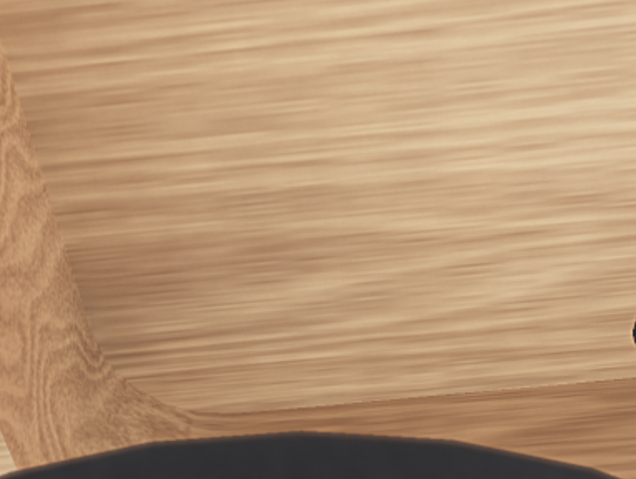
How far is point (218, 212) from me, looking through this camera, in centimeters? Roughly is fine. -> About 16cm.
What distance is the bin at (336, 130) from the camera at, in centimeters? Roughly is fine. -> About 15cm.
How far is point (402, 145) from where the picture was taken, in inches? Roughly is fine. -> About 6in.
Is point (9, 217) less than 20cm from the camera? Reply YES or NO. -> YES.
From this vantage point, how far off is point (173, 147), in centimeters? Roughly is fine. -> About 15cm.
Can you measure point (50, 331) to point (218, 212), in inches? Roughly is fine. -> About 2in.
